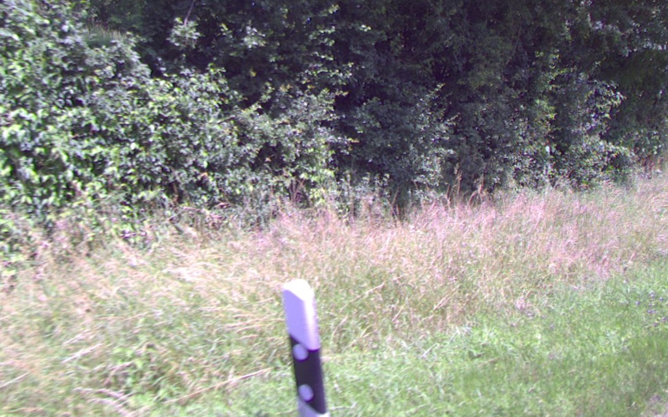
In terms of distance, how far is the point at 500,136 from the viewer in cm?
1186

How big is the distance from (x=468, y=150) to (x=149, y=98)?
5.97m

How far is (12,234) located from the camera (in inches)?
208

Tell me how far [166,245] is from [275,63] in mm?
2663

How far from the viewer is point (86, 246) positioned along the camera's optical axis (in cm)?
559

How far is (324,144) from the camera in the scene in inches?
325

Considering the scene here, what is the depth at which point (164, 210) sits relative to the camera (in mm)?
7086

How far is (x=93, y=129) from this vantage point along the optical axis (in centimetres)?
606

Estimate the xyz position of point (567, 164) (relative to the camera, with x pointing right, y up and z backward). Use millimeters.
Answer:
(4715, 889, -13688)

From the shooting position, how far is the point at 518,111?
1259 cm

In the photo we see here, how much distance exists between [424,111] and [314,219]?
3199 mm

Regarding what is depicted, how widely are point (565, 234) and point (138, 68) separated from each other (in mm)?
6047

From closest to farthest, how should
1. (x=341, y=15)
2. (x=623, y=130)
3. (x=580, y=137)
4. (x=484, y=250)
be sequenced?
(x=484, y=250), (x=341, y=15), (x=580, y=137), (x=623, y=130)

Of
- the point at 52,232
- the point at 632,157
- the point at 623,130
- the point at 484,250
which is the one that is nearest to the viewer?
the point at 52,232

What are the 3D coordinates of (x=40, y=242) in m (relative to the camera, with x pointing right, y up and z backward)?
(-2.66, -0.31, -5.62)

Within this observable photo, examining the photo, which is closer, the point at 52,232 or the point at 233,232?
the point at 52,232

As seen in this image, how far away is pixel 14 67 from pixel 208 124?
85.2 inches

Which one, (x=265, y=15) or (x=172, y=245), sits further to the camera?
(x=265, y=15)

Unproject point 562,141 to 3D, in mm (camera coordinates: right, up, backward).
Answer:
(4642, 1353, -13658)

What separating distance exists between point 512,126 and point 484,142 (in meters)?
0.79

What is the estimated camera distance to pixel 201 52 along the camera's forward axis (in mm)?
8034

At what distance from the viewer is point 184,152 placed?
22.3 feet

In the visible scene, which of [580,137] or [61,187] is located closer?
[61,187]
